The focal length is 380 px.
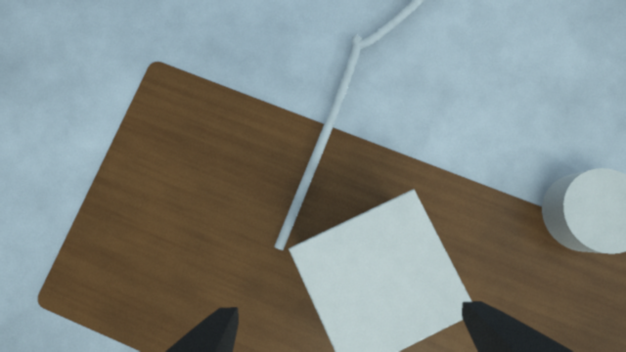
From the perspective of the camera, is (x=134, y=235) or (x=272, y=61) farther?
(x=272, y=61)

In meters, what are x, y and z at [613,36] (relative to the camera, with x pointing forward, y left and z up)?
(0.302, -0.237, 0.110)

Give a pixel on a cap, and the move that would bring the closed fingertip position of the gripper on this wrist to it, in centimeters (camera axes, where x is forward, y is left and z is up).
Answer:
[588,211], offset (14.2, -17.2, 1.6)

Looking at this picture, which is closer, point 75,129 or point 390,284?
point 390,284

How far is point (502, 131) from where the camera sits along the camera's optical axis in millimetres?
293

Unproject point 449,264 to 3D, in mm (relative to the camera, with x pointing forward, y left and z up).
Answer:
(210, -75, -49)

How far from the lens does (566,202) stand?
256 millimetres

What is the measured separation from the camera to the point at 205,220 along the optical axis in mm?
285

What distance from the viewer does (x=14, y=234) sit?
0.289 metres

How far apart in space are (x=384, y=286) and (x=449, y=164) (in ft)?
0.406

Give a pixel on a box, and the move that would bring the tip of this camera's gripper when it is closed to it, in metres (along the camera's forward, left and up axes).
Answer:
[381,279], offset (0.097, -0.027, -0.017)

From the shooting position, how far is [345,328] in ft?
0.678

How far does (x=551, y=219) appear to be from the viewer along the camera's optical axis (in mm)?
270

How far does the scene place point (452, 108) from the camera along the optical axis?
296 millimetres

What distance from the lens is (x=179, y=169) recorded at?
0.291 metres

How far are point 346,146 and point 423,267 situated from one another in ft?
0.374

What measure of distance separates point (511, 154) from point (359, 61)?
136mm

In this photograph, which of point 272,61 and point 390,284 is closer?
point 390,284

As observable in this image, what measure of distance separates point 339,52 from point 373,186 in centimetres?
11.0
